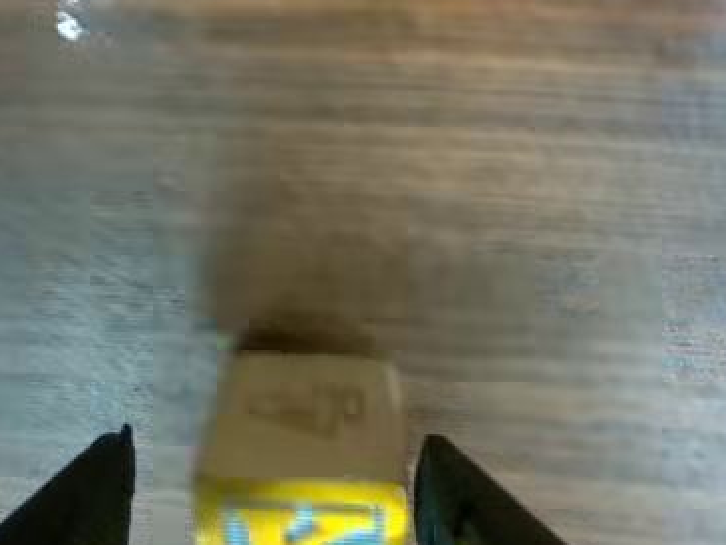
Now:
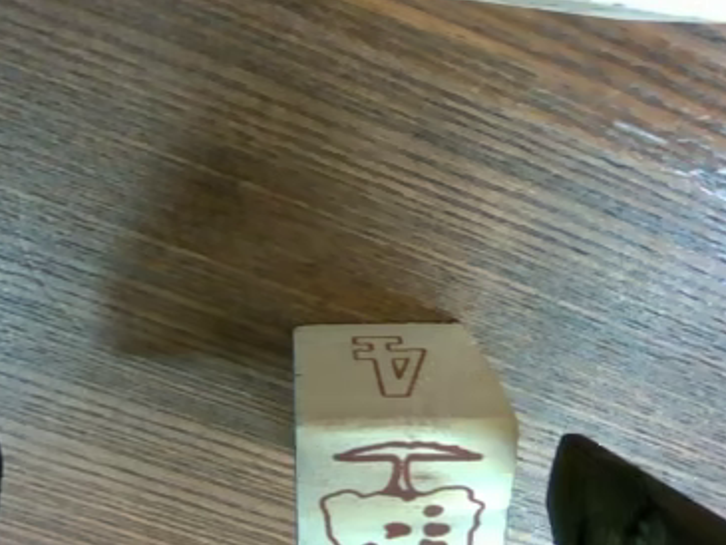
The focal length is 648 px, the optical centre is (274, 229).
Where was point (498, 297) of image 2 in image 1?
[469, 251]
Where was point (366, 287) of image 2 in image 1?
[330, 279]
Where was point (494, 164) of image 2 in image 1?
[408, 117]
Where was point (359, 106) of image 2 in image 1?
[251, 107]
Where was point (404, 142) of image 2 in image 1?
[310, 127]
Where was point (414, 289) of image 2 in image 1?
[378, 267]
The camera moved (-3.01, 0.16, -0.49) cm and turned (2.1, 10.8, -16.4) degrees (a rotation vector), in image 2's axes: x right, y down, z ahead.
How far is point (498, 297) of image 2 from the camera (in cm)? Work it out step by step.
Same point in image 1: (469, 251)
Lens distortion: small
Without the rotation = (469, 251) rotated by (-2.1, -10.8, 16.4) degrees = (327, 309)
Parallax in x = 327 - 498 = -171 px
Pixels from centre = 327 - 274 = 53 px
Depth = (focal length · move right - pixels from centre · move ahead) / parallax = (648 · (-3.01) - 53 · (-0.49)) / (-171) = (-1950.48 - (-25.97)) / (-171) = -1924.51 / (-171) = 11.3 cm
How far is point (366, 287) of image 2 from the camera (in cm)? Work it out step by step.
Same point in image 1: (330, 279)
Lens distortion: small
Without the rotation = (330, 279) rotated by (-2.1, -10.8, 16.4) degrees = (189, 299)
Parallax in x = 189 - 366 = -177 px
Pixels from centre = 189 - 274 = -85 px
Depth = (focal length · move right - pixels from centre · move ahead) / parallax = (648 · (-3.01) - (-85) · (-0.49)) / (-177) = (-1950.48 - 41.65) / (-177) = -1992.13 / (-177) = 11.3 cm
